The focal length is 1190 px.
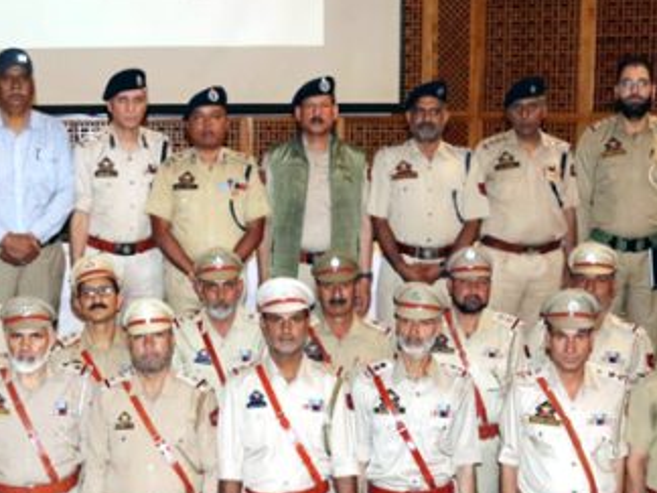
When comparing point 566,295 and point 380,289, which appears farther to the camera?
point 380,289

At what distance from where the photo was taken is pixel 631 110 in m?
6.40

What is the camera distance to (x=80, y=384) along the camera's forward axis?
454 cm

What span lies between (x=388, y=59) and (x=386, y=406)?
5936mm

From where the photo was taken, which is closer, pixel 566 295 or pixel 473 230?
pixel 566 295

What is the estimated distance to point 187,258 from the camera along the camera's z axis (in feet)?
19.0

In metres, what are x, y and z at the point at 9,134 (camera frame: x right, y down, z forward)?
(-1.61, -0.57, 5.90)

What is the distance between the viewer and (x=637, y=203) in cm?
637

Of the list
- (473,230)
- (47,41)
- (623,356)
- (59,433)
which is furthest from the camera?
(47,41)

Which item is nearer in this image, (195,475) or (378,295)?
(195,475)

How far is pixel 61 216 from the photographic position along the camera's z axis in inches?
235

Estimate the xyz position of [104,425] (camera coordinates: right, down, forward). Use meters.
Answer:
(-0.85, 0.68, 4.44)

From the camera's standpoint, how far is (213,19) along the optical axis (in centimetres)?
934

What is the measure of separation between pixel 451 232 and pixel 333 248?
1.99 feet

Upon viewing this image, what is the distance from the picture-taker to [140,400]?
446 centimetres

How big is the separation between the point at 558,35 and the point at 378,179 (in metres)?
5.22

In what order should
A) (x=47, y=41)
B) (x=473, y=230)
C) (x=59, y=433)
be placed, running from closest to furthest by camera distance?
(x=59, y=433), (x=473, y=230), (x=47, y=41)

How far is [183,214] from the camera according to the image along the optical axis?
19.2 feet

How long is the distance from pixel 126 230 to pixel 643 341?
2539 millimetres

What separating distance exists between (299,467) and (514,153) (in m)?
2.52

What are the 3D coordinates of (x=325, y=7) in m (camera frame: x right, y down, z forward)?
(-0.04, -1.90, 9.63)

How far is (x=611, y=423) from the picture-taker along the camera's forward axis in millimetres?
4583

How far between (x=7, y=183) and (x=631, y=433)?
126 inches
